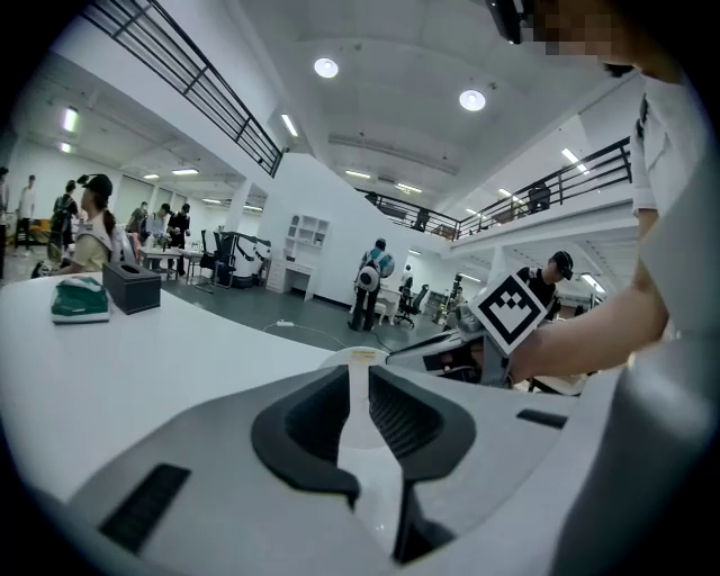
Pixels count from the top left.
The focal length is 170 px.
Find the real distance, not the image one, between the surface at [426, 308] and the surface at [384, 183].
around 5.47 meters
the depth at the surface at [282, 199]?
around 3.84 meters
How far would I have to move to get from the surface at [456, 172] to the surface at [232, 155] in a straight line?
around 7.11 meters
